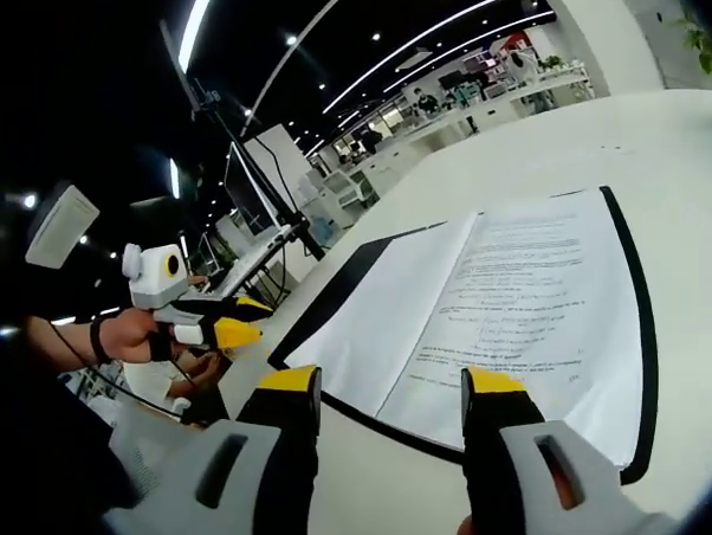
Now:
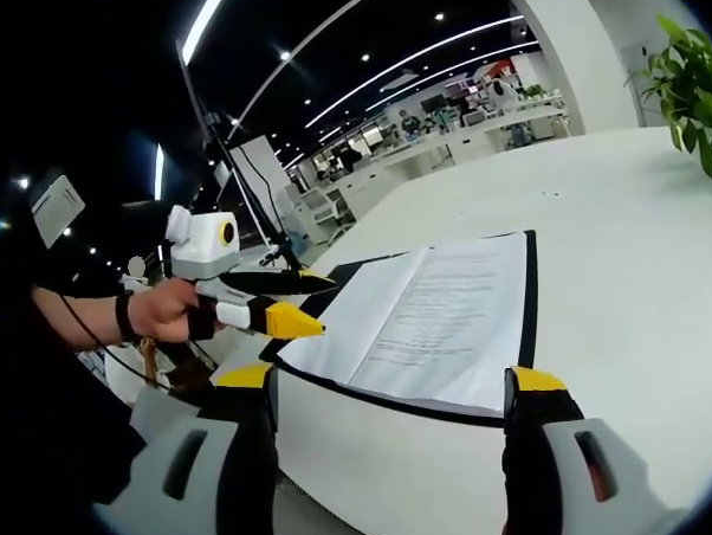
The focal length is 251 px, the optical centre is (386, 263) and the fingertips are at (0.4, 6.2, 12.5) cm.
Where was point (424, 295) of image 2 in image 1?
[482, 275]
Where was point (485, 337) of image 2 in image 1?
[593, 342]
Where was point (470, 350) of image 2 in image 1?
[574, 365]
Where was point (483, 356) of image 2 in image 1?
[598, 375]
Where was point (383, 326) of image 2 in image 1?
[427, 324]
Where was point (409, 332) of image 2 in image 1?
[469, 333]
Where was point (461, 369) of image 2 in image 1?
[570, 400]
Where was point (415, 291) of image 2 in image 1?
[469, 271]
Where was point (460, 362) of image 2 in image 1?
[562, 387]
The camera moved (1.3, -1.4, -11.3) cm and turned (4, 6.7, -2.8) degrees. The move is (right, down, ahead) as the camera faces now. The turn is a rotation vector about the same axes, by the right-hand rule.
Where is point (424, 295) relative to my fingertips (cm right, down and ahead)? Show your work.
In image 1: (482, 275)
Lens distortion: too large to triangulate
Depth by eye ≈ 35.9 cm
Right of the camera = (x - centre x) × depth / focal length = (424 - 386) × 35.9 / 251 = 5.4 cm
Down from the camera = (y - centre y) × depth / focal length = (295 - 263) × 35.9 / 251 = 4.6 cm
Offset = (right, down, depth) - fingertips = (5.4, 4.6, 35.9) - (0.4, 6.2, 12.5) = (5.0, -1.6, 23.4) cm
Would closing now pinch that exact spot? no
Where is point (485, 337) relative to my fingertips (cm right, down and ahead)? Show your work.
In image 1: (593, 342)
Lens distortion: too large to triangulate
Depth by eye ≈ 24.0 cm
Right of the camera ≈ 10.3 cm
Down from the camera ≈ 7.8 cm
Offset = (right, down, depth) - fingertips = (10.3, 7.8, 24.0) - (0.4, 6.2, 12.5) = (9.9, 1.6, 11.5) cm
Would closing now pinch that exact spot? no
